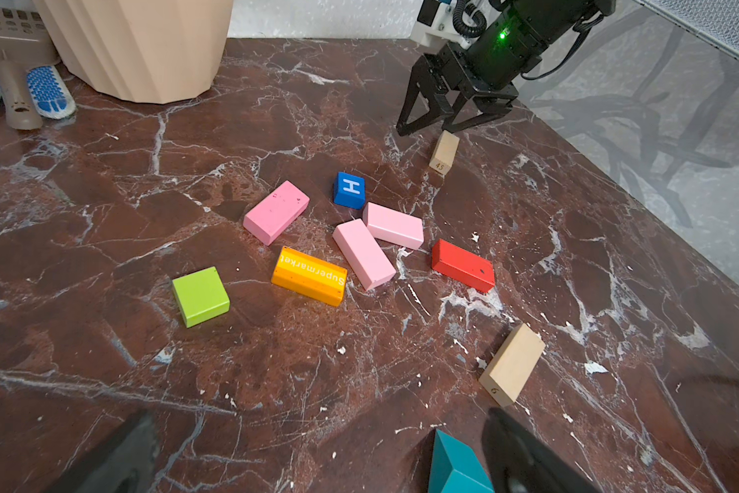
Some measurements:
The gripper is over the beige flowerpot and must go to the red block at (455, 262). Which way across the image should it move, right or left? right
With y measured downward from the top of the image, whose center has the lower y number, the orange block at (307, 275) or the beige flowerpot? the beige flowerpot
If you trim the photo inward from its right edge, which gets cut off first, the orange block at (307, 275) or the red block at (455, 262)? the red block
With scissors working up from the picture's bottom, which of the red block at (455, 262) or the beige flowerpot do they reach first? the red block
Which direction, right or left from the camera's perspective, does the beige flowerpot travel if someone pushes it directly away from the orange block at (307, 275)? left
